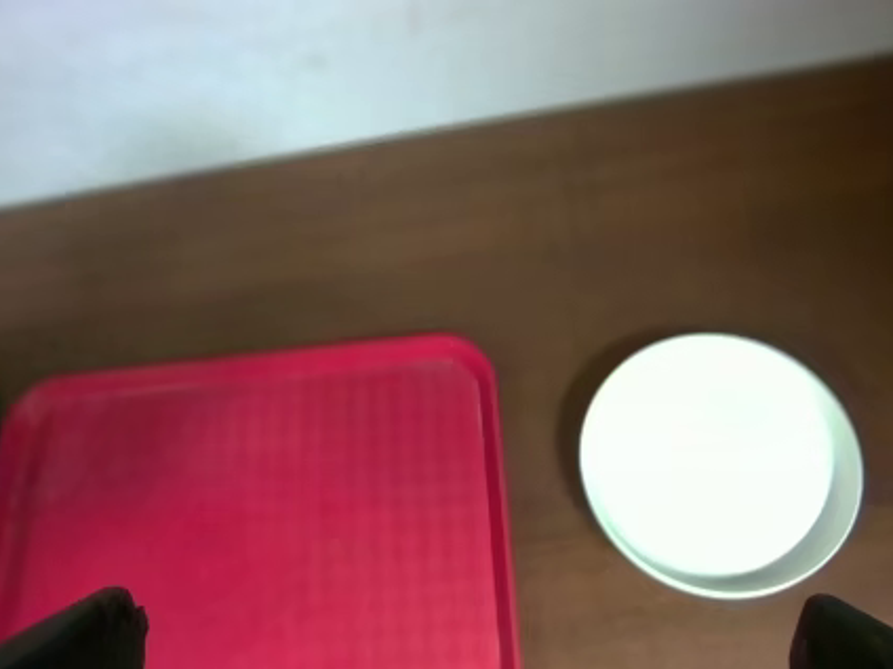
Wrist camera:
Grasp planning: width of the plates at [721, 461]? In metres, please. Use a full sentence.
The estimated width of the plates at [721, 461] is 0.189 m.
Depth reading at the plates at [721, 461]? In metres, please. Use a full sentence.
In this image, the depth of the plates at [721, 461] is roughly 0.492 m.
